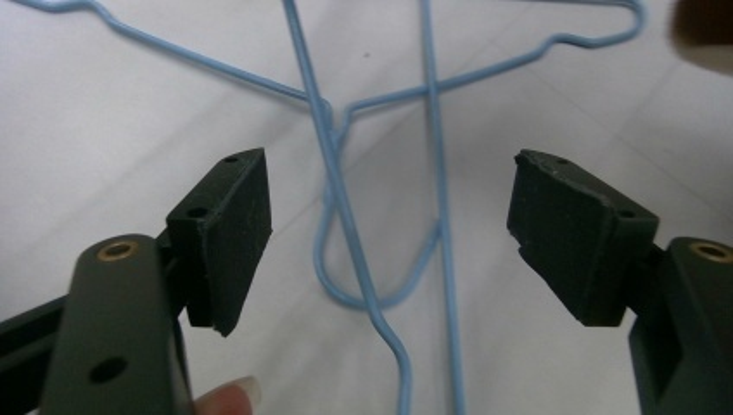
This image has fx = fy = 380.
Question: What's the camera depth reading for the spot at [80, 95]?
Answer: Approximately 18.7 cm.

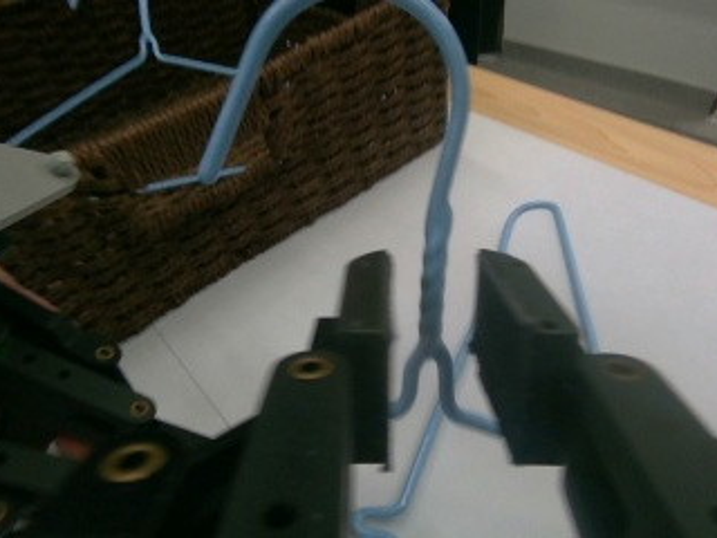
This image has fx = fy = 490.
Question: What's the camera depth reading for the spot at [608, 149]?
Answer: Approximately 37.9 cm.

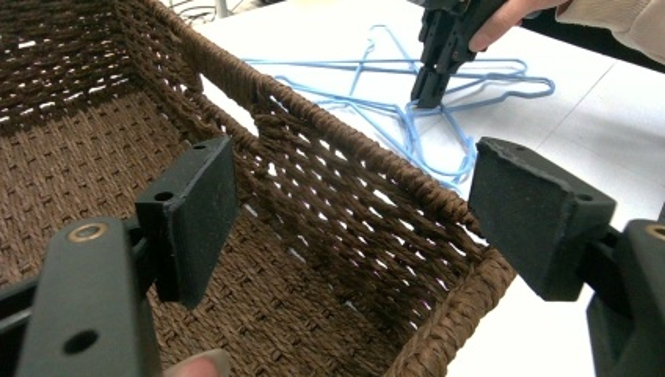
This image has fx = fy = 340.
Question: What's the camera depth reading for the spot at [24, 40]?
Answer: Approximately 27.9 cm.

